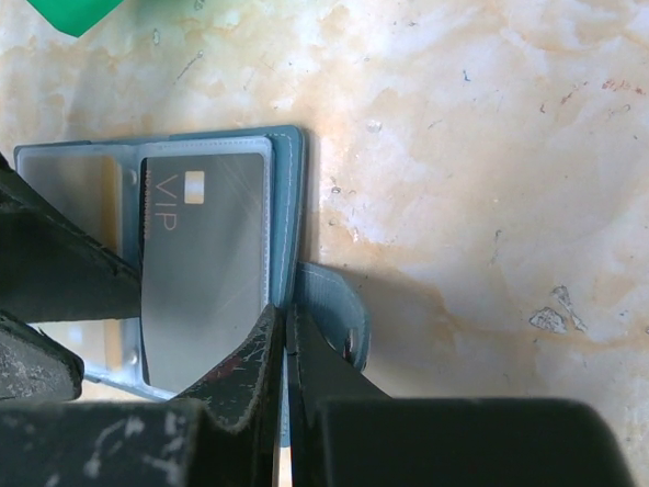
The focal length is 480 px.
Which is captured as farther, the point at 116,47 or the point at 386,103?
the point at 116,47

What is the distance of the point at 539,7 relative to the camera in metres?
0.117

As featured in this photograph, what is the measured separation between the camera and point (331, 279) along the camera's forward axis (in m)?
0.143

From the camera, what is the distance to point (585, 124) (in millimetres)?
114

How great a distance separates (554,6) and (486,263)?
0.211ft

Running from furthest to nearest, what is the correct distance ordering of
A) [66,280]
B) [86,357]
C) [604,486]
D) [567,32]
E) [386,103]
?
[86,357] → [66,280] → [386,103] → [567,32] → [604,486]

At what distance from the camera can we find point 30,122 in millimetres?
225

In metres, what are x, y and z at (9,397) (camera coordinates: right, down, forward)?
(-0.086, 0.042, 0.123)

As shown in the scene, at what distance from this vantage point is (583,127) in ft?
0.373

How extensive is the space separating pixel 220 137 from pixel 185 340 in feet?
0.235

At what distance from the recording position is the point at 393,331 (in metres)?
0.138

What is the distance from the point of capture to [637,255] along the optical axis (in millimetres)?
110

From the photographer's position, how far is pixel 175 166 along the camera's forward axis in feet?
0.537

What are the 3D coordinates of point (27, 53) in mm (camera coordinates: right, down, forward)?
(-145, -93, 223)

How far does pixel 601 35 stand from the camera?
11.2cm

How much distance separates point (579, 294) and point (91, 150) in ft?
0.591

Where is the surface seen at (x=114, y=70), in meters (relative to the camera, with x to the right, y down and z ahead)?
(-0.087, -0.072, 0.193)

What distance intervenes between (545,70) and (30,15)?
23.2 cm

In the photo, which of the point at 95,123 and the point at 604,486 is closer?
the point at 604,486

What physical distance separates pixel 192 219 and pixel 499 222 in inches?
3.84

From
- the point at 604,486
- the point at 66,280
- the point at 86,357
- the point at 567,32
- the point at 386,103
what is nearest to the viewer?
the point at 604,486

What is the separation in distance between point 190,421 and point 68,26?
172 millimetres

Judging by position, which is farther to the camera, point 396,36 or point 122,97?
point 122,97
